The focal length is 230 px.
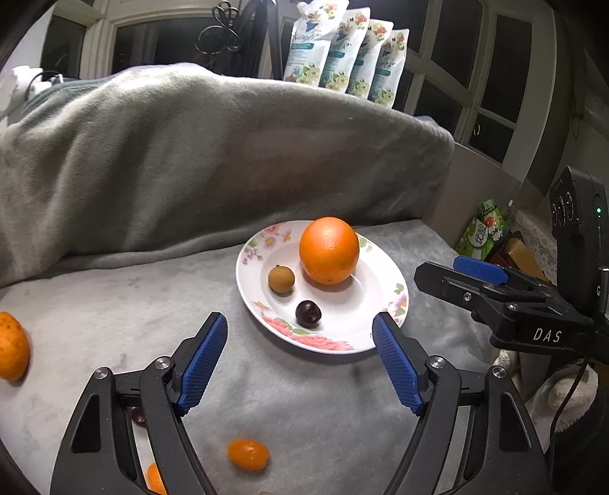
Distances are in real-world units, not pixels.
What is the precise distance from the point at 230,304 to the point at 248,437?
0.126m

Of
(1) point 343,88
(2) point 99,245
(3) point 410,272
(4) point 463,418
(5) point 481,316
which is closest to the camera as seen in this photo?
(5) point 481,316

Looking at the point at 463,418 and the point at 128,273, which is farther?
the point at 128,273

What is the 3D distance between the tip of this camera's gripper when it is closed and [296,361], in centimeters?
7.9

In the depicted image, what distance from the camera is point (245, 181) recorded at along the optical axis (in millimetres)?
242

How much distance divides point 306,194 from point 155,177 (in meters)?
0.186

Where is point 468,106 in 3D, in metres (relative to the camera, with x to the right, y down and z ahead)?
(1.335, -1.158, 1.214)

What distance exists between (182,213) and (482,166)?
686 mm

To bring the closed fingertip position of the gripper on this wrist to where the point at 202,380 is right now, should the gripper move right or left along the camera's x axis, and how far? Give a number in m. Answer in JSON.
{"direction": "left", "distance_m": 0.039}

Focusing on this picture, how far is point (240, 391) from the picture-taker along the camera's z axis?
0.155 metres

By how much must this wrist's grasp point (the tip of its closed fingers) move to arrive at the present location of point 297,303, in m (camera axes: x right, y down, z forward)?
(-0.002, 0.015, 0.098)

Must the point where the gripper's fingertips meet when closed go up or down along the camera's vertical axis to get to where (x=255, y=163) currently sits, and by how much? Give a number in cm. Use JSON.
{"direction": "up", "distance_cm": 13.0}

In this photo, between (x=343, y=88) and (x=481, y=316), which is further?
(x=343, y=88)

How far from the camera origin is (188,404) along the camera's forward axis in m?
0.062

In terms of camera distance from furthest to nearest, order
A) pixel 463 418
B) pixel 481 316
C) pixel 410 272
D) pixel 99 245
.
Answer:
pixel 410 272 > pixel 99 245 > pixel 463 418 > pixel 481 316

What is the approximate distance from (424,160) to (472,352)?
0.310m

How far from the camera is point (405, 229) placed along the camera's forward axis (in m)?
0.388

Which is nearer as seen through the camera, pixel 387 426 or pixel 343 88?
pixel 387 426

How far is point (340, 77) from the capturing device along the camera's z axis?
0.360m

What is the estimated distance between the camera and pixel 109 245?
0.215 m

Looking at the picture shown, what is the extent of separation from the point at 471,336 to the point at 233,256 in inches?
12.27

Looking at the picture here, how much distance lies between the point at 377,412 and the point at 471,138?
83.66 inches

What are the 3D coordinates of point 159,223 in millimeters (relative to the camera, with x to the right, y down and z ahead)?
(-157, -33, 226)

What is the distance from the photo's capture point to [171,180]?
0.202 metres

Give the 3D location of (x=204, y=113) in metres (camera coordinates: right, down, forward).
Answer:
(-0.088, -0.129, 0.175)

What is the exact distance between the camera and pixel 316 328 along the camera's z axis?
0.674 ft

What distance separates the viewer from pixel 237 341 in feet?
0.621
